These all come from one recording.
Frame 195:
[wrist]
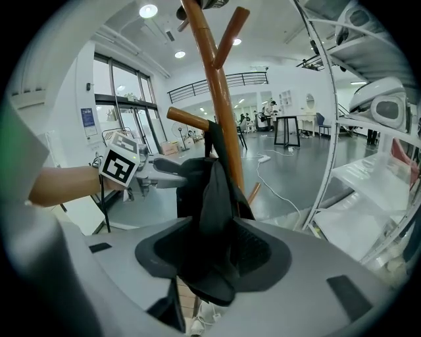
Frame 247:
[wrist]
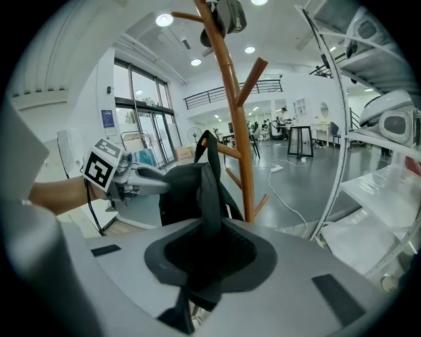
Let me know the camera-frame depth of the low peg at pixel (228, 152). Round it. 0.2 m
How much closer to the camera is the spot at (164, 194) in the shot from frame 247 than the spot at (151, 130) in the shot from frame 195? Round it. 3.5 m
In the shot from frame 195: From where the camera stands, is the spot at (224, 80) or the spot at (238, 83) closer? The spot at (224, 80)
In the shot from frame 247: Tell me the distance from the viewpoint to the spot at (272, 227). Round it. 0.7 m
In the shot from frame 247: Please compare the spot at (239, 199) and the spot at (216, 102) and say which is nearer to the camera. The spot at (239, 199)
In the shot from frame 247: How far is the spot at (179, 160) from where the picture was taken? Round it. 4.5 m
